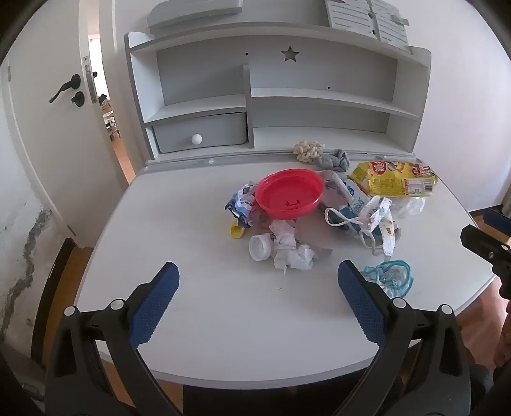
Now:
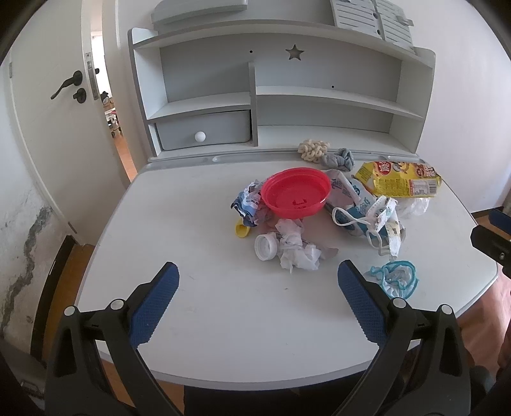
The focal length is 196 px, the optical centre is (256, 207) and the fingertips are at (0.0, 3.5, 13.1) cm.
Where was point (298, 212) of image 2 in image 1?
[291, 213]
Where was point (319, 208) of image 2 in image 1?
[312, 209]
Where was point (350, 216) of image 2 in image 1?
[343, 217]
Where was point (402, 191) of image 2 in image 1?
[397, 191]
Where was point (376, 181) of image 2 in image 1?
[371, 181]
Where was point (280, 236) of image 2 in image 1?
[274, 236]
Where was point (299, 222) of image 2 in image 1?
[293, 223]
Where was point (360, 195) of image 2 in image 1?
[354, 195]
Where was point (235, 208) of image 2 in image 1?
[229, 210]
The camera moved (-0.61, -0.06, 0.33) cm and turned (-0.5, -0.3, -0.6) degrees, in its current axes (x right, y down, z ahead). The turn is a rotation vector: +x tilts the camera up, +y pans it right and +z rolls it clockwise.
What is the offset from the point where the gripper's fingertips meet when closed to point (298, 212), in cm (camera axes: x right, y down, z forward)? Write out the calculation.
Same point in image 1: (291, 213)
Lens distortion: small
Corrected for the turn = (291, 213) rotated by (0.5, 0.3, 0.6) degrees = (292, 212)
Shift in x = 292 - 298 = -6 px, too small to triangulate
Estimated depth ≈ 21.3 cm
Right of the camera = (x - centre x) * depth / focal length = (298 - 256) * 21.3 / 196 = 4.6 cm
Down from the camera = (y - centre y) * depth / focal length = (212 - 207) * 21.3 / 196 = 0.5 cm
Offset = (right, down, depth) - fingertips = (4.6, 0.5, 21.3) - (0.0, 3.5, 13.1) = (4.6, -3.0, 8.2) cm
Between the fingers? no
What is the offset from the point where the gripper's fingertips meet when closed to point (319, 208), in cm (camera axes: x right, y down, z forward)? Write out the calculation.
Same point in image 1: (312, 209)
Lens distortion: small
Corrected for the turn = (312, 209) rotated by (0.5, 0.3, 0.6) degrees = (313, 208)
Shift in x = 313 - 319 = -6 px, too small to triangulate
Estimated depth ≈ 21.7 cm
Right of the camera ≈ 7.1 cm
Down from the camera ≈ 0.2 cm
Offset = (right, down, depth) - fingertips = (7.1, 0.2, 21.7) - (0.0, 3.5, 13.1) = (7.1, -3.3, 8.6) cm
Between the fingers? no
